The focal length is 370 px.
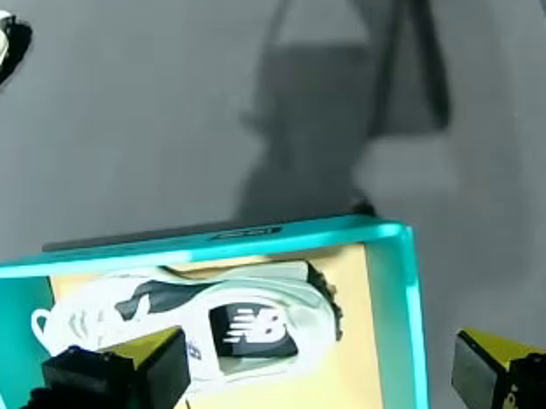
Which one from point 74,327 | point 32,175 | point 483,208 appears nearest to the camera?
point 74,327

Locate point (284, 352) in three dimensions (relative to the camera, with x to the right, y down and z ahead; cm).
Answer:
(0.7, 12.7, 30.3)

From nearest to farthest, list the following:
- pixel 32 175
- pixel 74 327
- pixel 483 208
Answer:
pixel 74 327 → pixel 483 208 → pixel 32 175

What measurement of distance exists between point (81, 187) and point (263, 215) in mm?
207

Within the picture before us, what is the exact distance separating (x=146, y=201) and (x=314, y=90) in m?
0.203

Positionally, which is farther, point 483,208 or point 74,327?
point 483,208

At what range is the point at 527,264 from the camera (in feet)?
1.115

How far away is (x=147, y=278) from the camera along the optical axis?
0.324 metres

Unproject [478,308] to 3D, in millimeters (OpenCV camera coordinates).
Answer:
(218, 115, 344)

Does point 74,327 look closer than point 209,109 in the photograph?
Yes

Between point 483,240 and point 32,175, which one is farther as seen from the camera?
point 32,175

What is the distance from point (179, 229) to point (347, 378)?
0.750ft

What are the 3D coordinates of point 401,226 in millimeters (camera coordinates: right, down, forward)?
(77, 13, 213)

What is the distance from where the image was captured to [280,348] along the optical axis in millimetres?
303

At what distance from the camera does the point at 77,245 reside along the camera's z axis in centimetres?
37.3

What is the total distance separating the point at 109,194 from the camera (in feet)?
1.213

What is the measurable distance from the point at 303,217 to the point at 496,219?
20.6 centimetres

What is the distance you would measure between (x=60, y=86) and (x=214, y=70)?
196 mm

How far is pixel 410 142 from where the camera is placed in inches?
13.72

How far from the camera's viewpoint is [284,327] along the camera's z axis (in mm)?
304

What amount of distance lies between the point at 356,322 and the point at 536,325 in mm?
226

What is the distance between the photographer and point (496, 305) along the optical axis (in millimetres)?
343

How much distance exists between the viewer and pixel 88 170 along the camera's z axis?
37.2 centimetres
